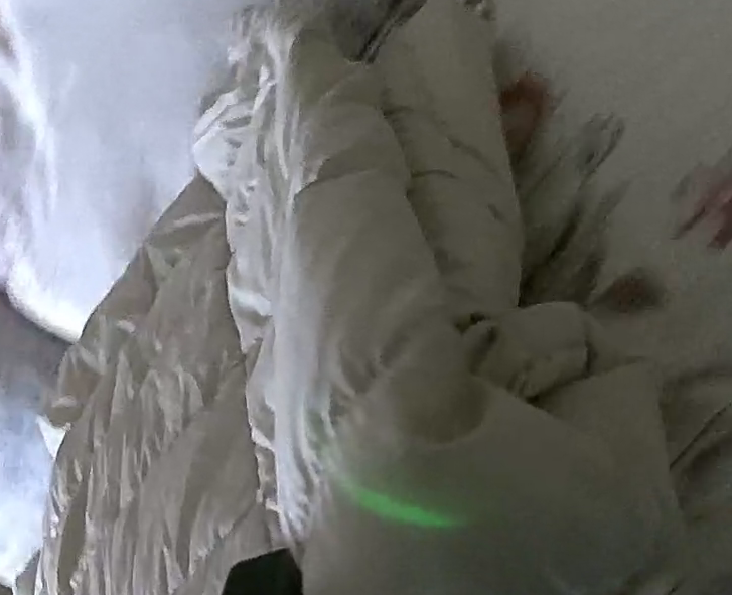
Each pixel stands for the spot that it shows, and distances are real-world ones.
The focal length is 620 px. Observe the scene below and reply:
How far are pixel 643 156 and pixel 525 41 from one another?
0.280ft

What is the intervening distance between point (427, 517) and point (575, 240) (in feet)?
0.35

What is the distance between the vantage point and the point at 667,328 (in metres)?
0.13

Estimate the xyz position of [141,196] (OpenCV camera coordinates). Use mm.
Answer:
(-126, -59, 331)

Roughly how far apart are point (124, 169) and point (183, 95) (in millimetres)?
57

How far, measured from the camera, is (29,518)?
1.661 ft

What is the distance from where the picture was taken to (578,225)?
0.16 meters

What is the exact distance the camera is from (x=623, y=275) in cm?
14.2

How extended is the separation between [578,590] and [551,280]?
103mm

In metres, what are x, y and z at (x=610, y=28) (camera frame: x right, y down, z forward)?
(0.076, -0.086, 0.172)

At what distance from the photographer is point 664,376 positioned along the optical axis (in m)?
0.12

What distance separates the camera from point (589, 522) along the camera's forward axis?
73mm

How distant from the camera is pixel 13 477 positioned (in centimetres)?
47.4

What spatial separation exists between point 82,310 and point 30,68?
16.7 centimetres

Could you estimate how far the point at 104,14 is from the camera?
0.27m

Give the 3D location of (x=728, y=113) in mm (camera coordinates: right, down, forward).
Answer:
(87, -47, 127)

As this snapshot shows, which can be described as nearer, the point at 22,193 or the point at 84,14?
the point at 84,14

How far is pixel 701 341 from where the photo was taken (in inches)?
4.64

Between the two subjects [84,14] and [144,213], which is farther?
[144,213]

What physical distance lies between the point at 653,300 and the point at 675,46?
0.07 meters
